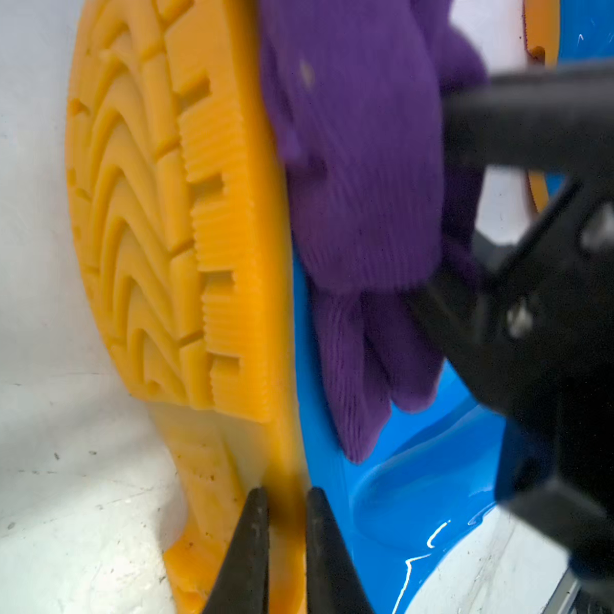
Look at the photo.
Prompt: Identify whether the purple cloth seen at 355,159 is left or right of the gripper in the image.
Response: right

Prompt: Camera frame question: should the TCP go up or down to point at the purple cloth seen at 355,159?
Response: up

Prompt: Give me the depth of the purple cloth seen at 355,159. Roughly is fine.
Response: around 6 cm

